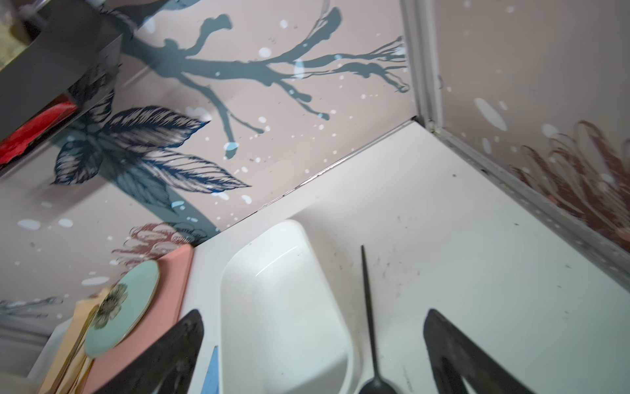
Q: Is distance camera to the surface at <348, 207> smaller than 90 cm? Write 1 for yes and 0 for no.
A: 1
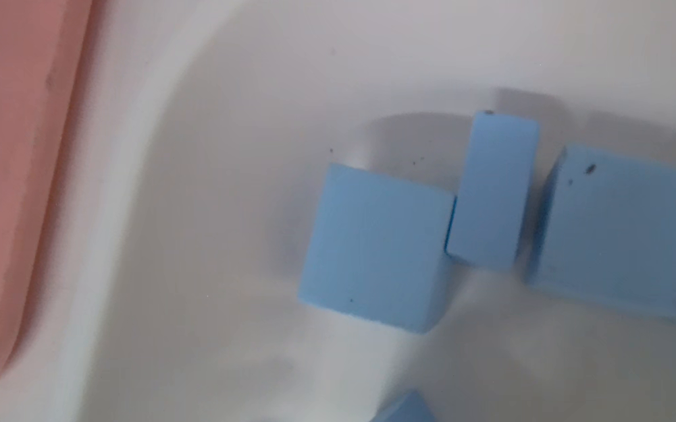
Q: Is distance camera to the surface at <59, 271> smaller than 30 cm? Write 1 for yes and 0 for no.
A: 1
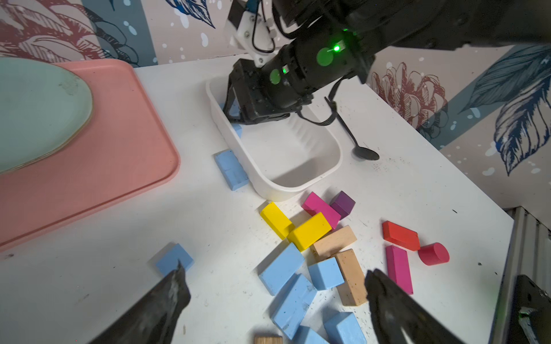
Q: Is distance camera to the surface at <149, 133> smaller than 50 cm? Write 1 for yes and 0 for no.
A: 1
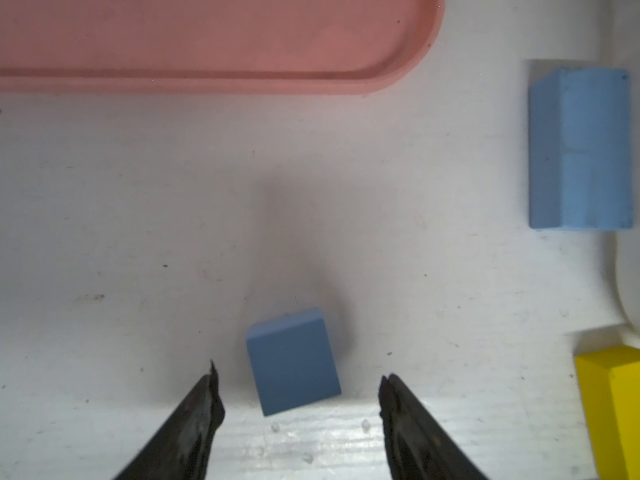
Q: Is distance camera to the surface at <471, 261> smaller than 20 cm? Write 1 for yes and 0 for no.
A: 1
